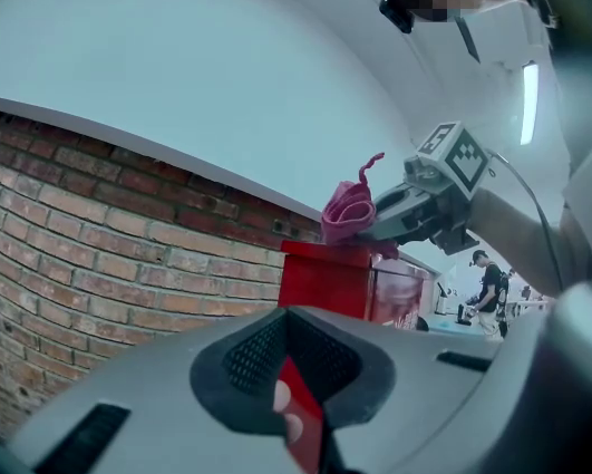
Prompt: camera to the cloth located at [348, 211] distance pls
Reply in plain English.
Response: Roughly 187 millimetres from the viewpoint.

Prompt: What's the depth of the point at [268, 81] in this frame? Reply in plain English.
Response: 431 millimetres.

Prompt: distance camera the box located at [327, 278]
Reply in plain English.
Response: The box located at [327, 278] sits about 245 millimetres away.

